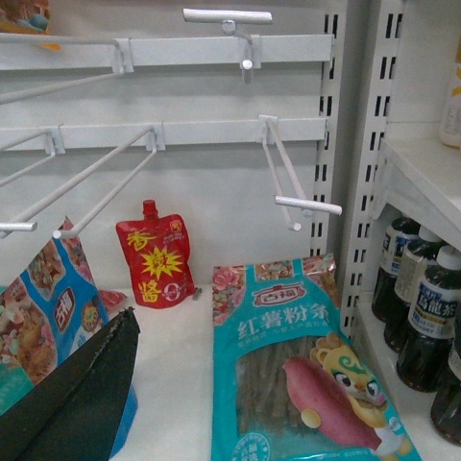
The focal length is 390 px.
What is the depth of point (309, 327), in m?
0.490
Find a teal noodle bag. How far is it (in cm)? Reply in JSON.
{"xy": [296, 396], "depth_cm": 40.6}
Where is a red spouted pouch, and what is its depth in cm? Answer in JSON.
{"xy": [156, 244], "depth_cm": 56.0}
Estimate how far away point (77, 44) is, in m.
0.440
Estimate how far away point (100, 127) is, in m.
0.487
